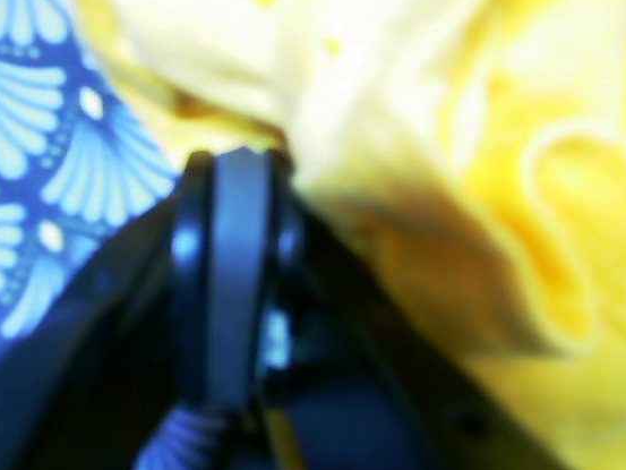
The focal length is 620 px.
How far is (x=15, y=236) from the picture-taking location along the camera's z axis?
0.121m

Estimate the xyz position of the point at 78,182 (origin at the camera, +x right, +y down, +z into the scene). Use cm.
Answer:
(-5.0, -1.1, 12.5)

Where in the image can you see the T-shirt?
(563, 108)

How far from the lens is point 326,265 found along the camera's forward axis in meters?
0.093

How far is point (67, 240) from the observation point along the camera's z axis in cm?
12.5

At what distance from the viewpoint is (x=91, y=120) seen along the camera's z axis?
12.5cm

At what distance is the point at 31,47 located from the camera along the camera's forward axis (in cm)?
11.9

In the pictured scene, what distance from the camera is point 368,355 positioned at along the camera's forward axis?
2.98 inches

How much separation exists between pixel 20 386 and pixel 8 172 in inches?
2.76

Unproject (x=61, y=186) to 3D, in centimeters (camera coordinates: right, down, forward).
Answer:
(-5.3, -1.0, 12.4)

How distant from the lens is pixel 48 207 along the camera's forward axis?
123 mm

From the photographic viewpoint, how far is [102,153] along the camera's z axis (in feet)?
0.414

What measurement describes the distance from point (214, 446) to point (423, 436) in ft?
0.270
